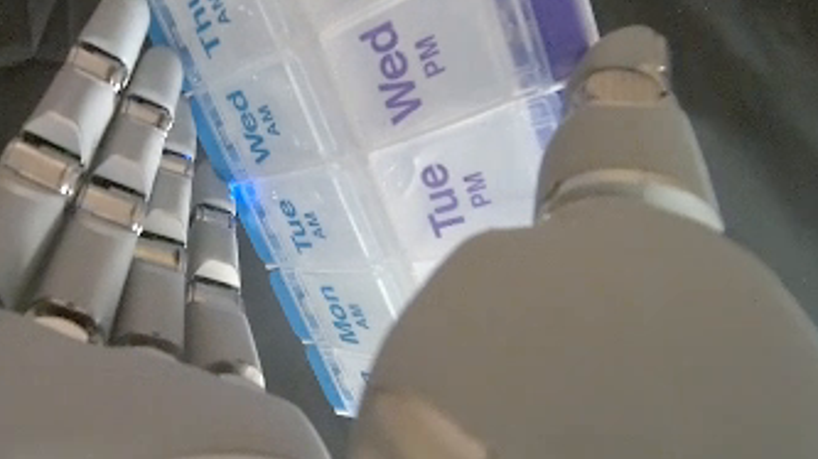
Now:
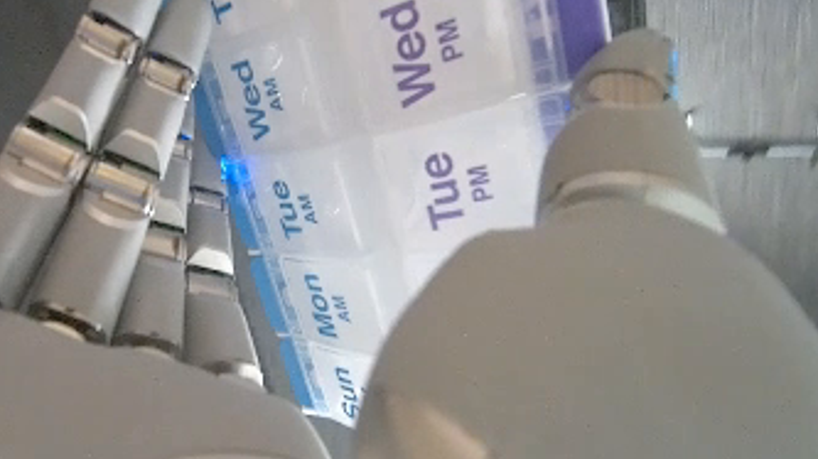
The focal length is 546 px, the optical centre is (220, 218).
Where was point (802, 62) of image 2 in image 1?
out of view
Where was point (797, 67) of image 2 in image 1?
out of view
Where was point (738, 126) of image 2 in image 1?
out of view
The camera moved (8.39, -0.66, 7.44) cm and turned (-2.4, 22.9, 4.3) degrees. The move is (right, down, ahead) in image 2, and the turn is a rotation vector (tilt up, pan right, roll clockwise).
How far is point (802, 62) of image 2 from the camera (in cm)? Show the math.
Same point in image 1: out of view, so can't triangulate
Estimated depth ≈ 138.7 cm
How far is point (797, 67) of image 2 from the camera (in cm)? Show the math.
Same point in image 1: out of view, so can't triangulate
Estimated depth ≈ 139.7 cm
